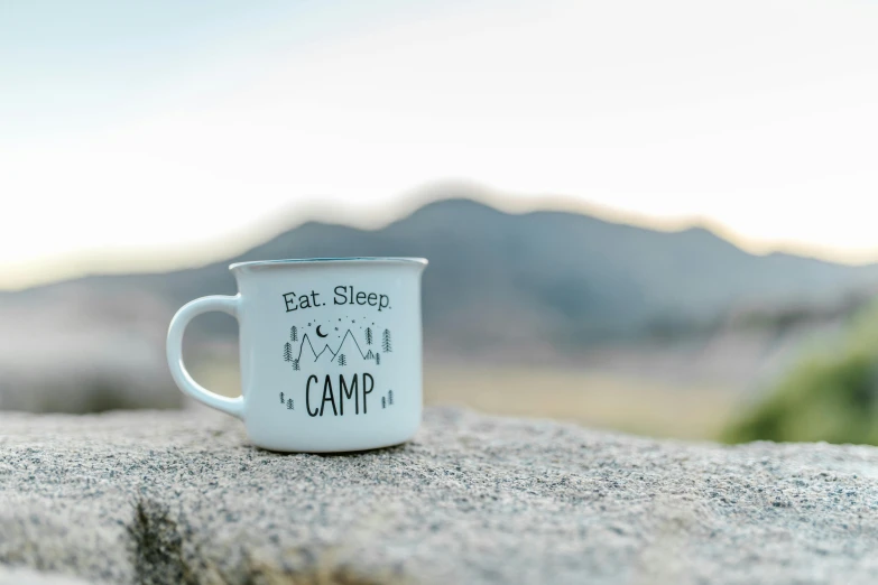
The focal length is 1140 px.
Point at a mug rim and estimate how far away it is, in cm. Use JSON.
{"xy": [330, 260], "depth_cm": 51.4}
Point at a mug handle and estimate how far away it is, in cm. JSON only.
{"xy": [177, 352], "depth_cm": 54.3}
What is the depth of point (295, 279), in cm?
51.8
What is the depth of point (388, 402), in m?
0.53
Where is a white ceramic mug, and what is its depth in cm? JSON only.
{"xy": [320, 352], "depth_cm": 51.6}
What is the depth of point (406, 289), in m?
0.54
